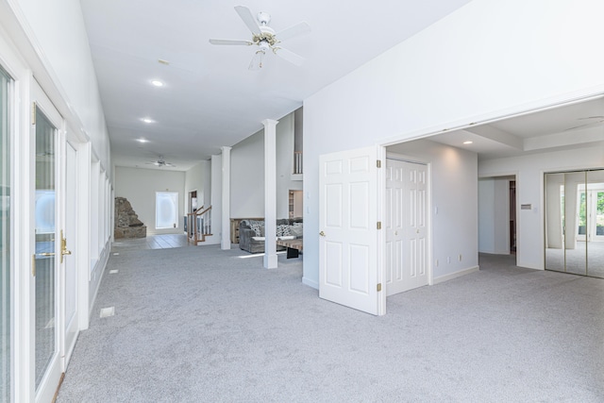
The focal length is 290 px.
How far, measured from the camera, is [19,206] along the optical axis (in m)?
1.45

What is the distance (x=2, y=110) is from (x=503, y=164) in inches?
312

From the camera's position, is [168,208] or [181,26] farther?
[168,208]

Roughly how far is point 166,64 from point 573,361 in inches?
198

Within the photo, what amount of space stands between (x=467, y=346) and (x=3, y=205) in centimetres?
339

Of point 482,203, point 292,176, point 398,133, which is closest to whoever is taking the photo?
point 398,133

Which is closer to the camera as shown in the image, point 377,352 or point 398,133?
point 377,352

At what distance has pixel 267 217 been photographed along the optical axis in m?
5.94

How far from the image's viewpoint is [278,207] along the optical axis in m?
10.7

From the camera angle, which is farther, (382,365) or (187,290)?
(187,290)

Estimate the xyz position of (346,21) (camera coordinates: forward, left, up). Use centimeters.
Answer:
(276, -42, 169)

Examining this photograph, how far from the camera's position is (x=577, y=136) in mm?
5184

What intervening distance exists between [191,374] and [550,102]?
3.25 meters

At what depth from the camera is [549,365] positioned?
7.72ft

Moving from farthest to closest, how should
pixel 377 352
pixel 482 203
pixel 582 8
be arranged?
pixel 482 203 → pixel 377 352 → pixel 582 8

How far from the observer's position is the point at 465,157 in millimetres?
5637

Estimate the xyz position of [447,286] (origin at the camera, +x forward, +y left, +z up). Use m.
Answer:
(4.64, -2.30, -1.34)

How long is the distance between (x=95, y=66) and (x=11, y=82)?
2.77m

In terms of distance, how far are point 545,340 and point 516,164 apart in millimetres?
4821

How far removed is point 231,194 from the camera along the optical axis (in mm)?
9680

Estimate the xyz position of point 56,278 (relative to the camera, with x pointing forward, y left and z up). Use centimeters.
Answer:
(218, 183, -57)

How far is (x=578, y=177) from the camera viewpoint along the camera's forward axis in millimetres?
5719

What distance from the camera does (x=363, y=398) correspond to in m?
1.95
